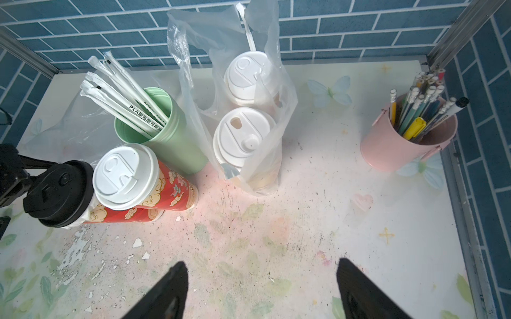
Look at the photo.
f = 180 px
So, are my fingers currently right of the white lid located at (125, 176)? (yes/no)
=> yes
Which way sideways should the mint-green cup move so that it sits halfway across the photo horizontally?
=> right
